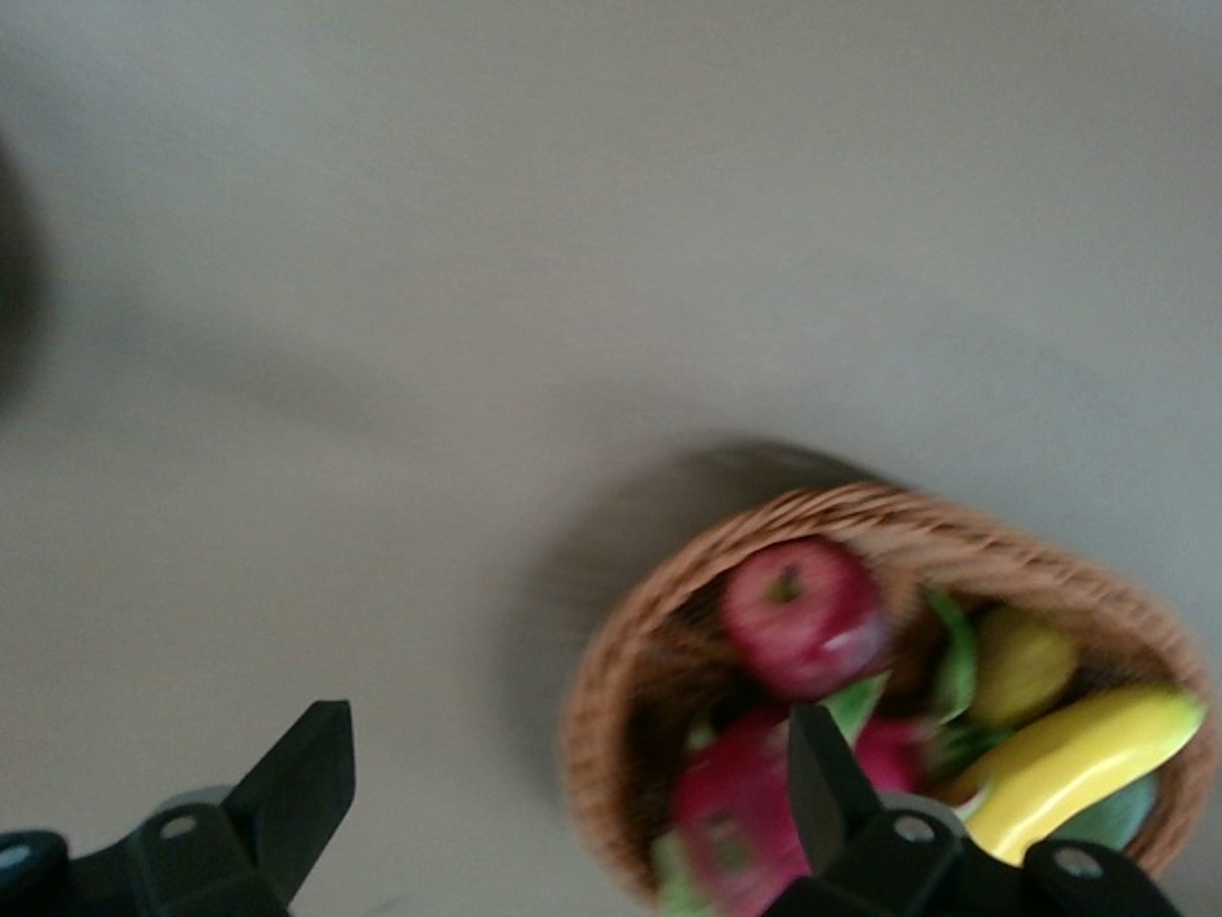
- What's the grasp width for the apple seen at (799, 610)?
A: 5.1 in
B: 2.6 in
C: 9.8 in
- B: 2.6 in
